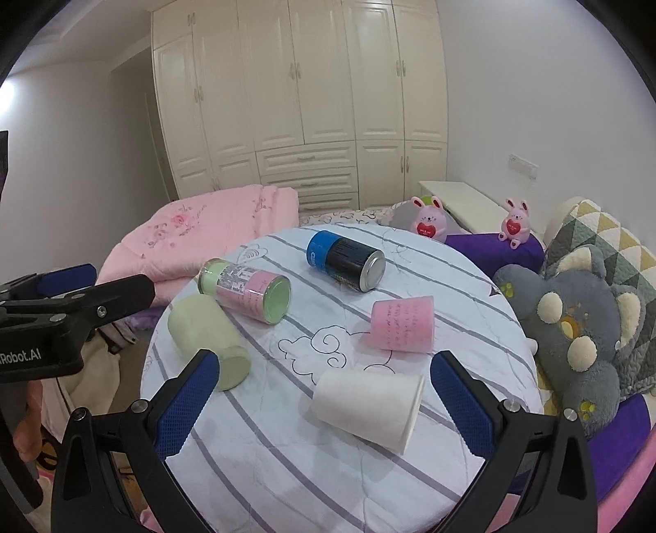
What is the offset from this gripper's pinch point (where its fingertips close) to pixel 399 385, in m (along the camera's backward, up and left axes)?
(-0.047, -0.043, -0.057)

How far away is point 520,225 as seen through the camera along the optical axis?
0.645 m

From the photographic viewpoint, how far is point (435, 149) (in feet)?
5.733

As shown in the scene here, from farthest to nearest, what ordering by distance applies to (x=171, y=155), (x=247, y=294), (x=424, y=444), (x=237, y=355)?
(x=171, y=155)
(x=247, y=294)
(x=237, y=355)
(x=424, y=444)

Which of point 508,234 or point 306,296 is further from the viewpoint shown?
point 508,234

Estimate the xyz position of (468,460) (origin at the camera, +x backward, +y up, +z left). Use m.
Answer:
(-0.161, -0.165, -0.133)

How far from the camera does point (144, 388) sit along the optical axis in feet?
0.805

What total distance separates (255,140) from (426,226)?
161.6 centimetres

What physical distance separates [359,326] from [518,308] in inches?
23.83

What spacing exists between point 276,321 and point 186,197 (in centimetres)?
213.7

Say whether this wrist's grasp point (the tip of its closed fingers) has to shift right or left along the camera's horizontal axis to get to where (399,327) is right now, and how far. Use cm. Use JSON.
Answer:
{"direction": "right", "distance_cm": 7.7}

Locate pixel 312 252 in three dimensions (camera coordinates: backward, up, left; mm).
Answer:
(-392, 44, 19)

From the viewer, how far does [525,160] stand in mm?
886

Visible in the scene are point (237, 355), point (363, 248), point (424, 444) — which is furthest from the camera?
point (363, 248)

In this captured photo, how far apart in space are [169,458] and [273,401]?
13.7cm

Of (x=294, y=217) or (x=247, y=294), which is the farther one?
(x=294, y=217)

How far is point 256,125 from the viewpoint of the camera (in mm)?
1623

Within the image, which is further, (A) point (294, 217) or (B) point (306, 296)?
(A) point (294, 217)

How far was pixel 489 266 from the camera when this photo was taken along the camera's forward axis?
68.4 centimetres

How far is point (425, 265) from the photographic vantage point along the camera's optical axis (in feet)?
1.327

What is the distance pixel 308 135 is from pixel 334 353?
72.89 inches

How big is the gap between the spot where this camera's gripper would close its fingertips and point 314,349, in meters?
0.171

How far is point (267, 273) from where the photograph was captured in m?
0.321

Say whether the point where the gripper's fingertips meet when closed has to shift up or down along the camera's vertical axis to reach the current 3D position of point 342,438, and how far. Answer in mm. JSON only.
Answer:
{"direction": "down", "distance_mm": 110}

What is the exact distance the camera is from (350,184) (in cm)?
194.8

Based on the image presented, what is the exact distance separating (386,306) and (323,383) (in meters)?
0.110

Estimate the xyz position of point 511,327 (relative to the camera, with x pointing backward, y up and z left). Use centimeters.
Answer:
(-27.4, -6.4, -25.6)
